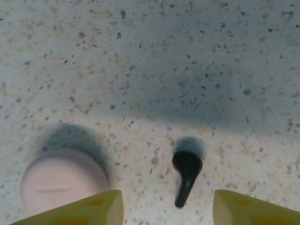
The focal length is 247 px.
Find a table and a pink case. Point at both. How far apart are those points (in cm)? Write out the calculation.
Table: at (245, 34), depth ≈ 12.7 cm
Pink case: at (64, 180), depth ≈ 12.9 cm
Difference across the image ≈ 12.1 cm
Depth difference = 12.9 − 12.7 = 0.2 cm
Distance = √(difference across the image² + depth difference²) = √(12.1² + 0.2²) = 12.1 cm
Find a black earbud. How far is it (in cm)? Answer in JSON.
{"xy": [184, 173], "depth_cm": 12.7}
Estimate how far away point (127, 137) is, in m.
0.142
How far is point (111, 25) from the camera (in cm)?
13.8
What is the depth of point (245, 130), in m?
0.131
